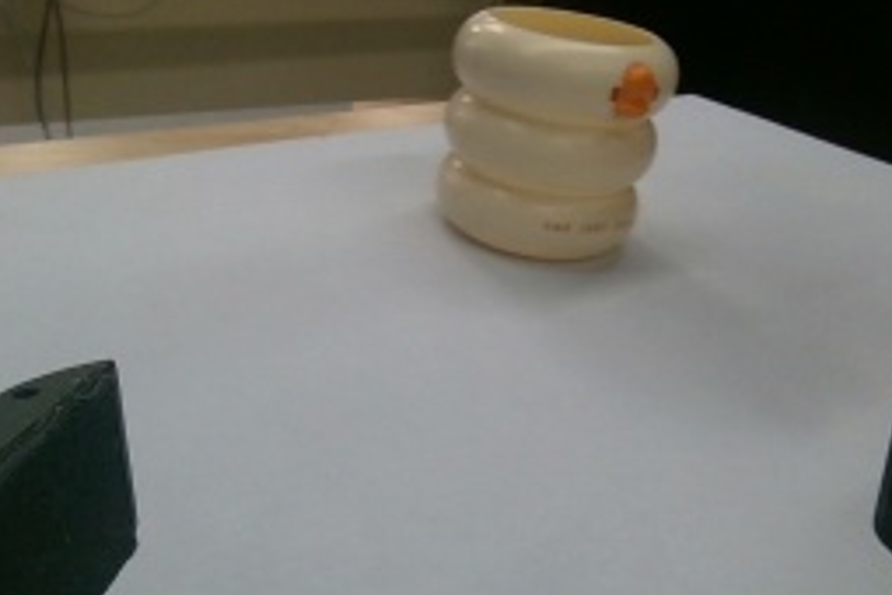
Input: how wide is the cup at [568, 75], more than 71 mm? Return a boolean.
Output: True
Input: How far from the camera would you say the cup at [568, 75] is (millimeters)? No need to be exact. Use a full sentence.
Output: The distance between the camera and the cup at [568, 75] comes out to 316 mm.
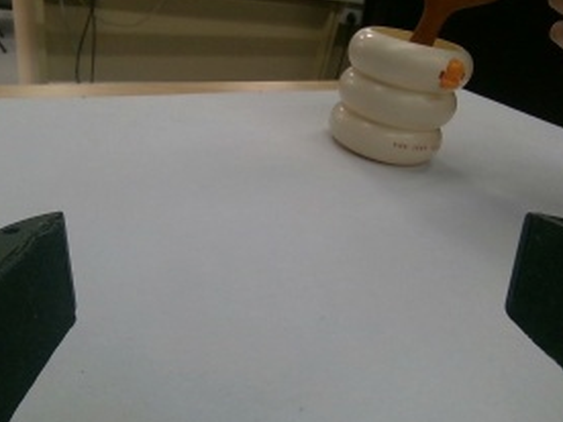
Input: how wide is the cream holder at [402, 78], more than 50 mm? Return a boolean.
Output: True
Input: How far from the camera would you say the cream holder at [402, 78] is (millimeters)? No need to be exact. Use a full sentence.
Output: The distance between the camera and the cream holder at [402, 78] comes out to 347 mm.
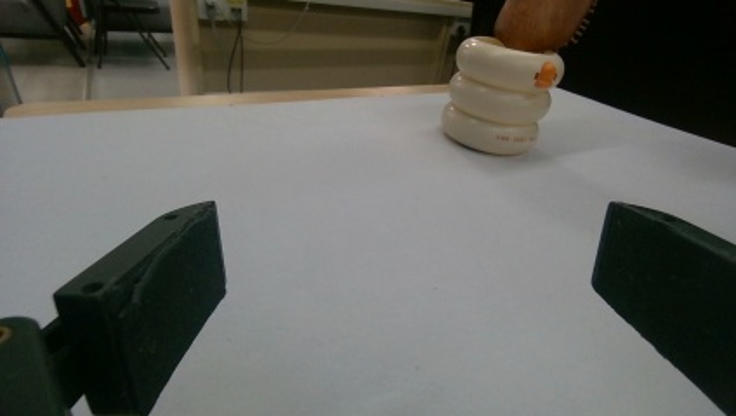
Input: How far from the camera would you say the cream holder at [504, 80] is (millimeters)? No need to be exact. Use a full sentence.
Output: The distance between the camera and the cream holder at [504, 80] comes out to 343 mm.
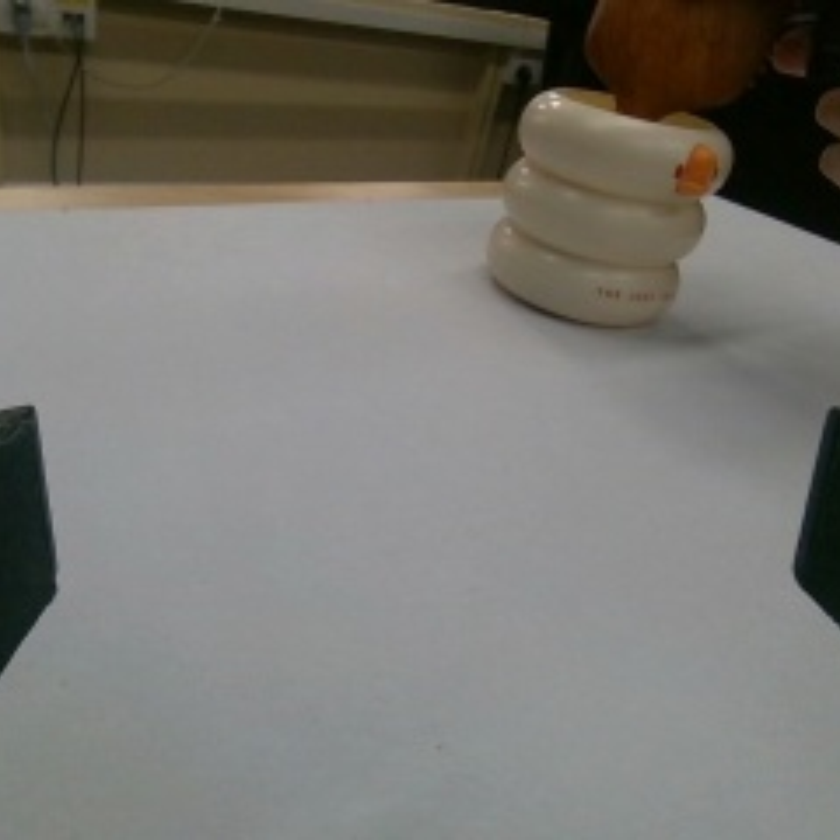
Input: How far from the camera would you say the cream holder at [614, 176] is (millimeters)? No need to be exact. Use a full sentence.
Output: The distance between the camera and the cream holder at [614, 176] comes out to 348 mm.
